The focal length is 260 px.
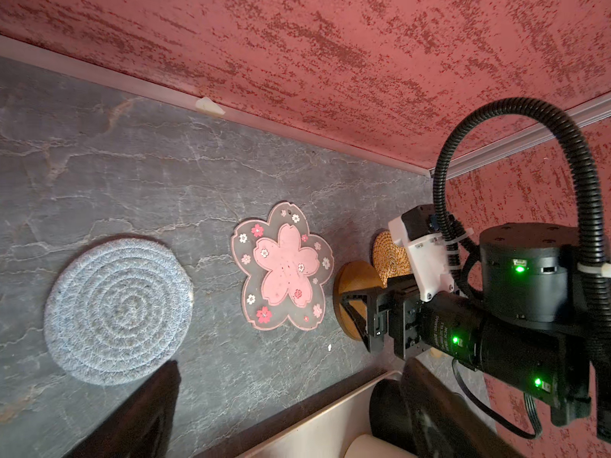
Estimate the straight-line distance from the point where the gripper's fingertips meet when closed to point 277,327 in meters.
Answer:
0.213

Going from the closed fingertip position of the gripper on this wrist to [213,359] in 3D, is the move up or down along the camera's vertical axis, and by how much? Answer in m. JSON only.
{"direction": "down", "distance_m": 0.069}

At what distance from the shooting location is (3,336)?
6.39 inches

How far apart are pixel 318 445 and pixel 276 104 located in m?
0.402

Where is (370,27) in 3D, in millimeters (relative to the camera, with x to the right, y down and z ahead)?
(65, -193, 266)

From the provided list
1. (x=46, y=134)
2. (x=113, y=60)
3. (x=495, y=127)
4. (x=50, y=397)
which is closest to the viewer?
(x=50, y=397)

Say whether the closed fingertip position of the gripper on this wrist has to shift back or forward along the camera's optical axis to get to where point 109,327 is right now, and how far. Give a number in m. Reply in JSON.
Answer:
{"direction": "forward", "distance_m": 0.100}

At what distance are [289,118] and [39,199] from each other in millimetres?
308

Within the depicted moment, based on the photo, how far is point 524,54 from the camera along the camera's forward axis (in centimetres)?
34.6

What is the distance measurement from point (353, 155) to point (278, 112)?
17.0 cm

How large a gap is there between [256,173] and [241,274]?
0.401ft

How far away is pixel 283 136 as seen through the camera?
14.70 inches

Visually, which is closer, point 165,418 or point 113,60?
point 165,418

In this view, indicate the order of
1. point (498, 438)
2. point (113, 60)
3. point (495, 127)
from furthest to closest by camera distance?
point (495, 127) > point (113, 60) > point (498, 438)

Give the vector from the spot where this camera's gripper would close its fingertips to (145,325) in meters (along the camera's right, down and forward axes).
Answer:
(-0.131, 0.027, 0.115)

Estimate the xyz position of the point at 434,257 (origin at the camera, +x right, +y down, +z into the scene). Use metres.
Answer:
(0.135, 0.028, 0.282)

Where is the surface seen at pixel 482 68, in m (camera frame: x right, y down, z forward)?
(0.235, -0.201, 0.357)

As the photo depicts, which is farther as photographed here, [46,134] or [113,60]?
[113,60]

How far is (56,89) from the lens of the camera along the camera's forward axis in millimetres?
211

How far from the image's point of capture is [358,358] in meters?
0.370

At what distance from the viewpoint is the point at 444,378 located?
1.633 feet

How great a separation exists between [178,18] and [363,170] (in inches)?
13.76

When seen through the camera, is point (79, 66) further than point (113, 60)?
No

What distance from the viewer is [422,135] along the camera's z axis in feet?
1.701

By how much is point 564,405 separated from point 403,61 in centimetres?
33.9

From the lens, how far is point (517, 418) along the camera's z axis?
0.613 meters

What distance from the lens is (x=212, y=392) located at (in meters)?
0.239
